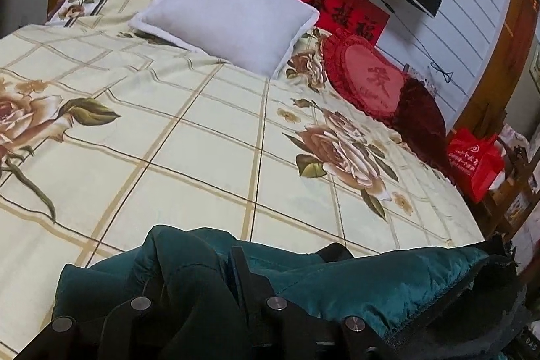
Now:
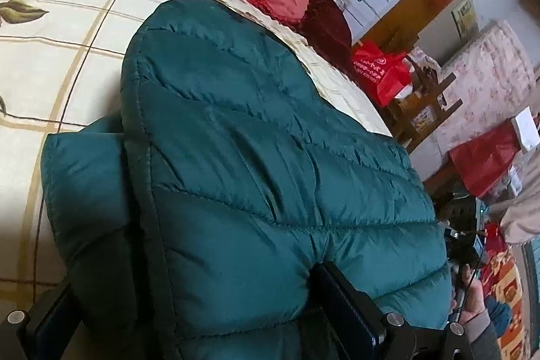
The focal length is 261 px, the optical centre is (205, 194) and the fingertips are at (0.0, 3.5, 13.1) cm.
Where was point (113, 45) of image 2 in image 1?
[173, 162]
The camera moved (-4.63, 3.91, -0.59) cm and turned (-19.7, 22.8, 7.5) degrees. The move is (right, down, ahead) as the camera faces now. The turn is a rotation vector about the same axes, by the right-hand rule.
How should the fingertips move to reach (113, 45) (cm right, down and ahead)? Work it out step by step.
Same point in image 1: (173, 162)
Lens distortion: too large to triangulate
Depth ≈ 20.4 cm
Right of the camera ≈ -8.6 cm
Down from the camera ≈ -14.1 cm
Offset = (right, down, depth) - fingertips = (-8.6, -14.1, 20.4) - (0.0, 3.5, 13.1) = (-8.6, -17.6, 7.3) cm
Between the fingers? no
